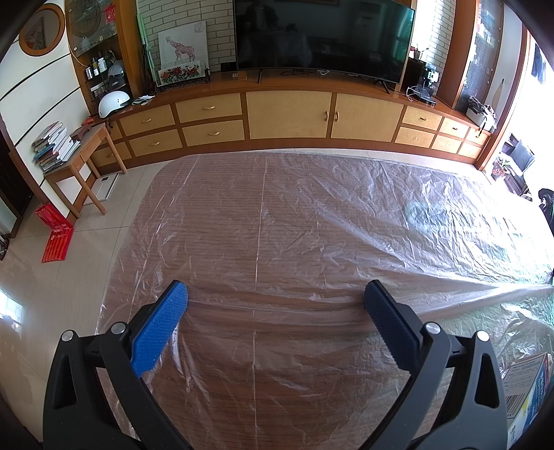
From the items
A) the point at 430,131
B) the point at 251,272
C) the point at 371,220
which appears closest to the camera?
the point at 251,272

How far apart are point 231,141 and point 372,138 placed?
105.2 centimetres

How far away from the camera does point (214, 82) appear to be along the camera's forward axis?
1.149 meters

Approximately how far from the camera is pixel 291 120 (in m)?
1.285

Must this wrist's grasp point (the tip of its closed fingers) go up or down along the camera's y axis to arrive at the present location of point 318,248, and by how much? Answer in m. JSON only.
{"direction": "up", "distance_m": 0.022}

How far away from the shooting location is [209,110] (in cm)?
116.3

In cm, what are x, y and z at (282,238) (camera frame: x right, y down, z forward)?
(0.5, 0.8, 13.2)

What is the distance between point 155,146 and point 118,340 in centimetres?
161.1

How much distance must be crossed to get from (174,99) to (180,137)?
288mm

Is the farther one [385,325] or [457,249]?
[457,249]

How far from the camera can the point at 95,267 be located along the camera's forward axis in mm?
904

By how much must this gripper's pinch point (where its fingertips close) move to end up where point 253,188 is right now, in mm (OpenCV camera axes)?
(-15, -63, 26)

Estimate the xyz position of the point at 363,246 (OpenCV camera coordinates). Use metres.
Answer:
(0.057, 0.013, 0.129)

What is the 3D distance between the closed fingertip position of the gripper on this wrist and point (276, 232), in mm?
32

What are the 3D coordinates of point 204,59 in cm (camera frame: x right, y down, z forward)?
(-53.2, -125.1, 116.9)

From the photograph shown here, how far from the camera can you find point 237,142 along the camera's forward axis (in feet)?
4.536

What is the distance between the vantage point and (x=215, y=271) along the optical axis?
0.119m

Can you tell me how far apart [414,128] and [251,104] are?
50.70 inches

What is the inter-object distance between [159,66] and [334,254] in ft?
6.143

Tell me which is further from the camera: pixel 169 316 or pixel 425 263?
pixel 425 263

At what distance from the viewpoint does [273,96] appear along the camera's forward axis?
1136 mm

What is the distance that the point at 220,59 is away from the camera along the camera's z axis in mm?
1252

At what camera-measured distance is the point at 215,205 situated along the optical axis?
14.8 centimetres

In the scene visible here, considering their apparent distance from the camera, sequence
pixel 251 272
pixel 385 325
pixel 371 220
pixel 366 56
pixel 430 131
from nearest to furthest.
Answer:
pixel 385 325
pixel 251 272
pixel 371 220
pixel 366 56
pixel 430 131

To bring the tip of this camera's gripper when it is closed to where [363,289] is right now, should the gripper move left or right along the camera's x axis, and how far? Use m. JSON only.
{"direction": "right", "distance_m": 0.052}

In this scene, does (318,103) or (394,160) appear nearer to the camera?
(318,103)

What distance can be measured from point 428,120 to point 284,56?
4.030ft
